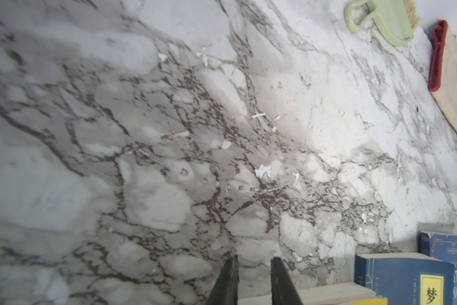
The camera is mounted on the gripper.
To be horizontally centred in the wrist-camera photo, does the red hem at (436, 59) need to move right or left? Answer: left
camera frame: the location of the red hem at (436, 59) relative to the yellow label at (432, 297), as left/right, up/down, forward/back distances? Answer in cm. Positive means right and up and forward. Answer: (13.2, 26.5, 12.3)
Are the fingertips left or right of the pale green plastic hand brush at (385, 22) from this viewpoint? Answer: left
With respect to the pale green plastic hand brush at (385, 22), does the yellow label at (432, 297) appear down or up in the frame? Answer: down
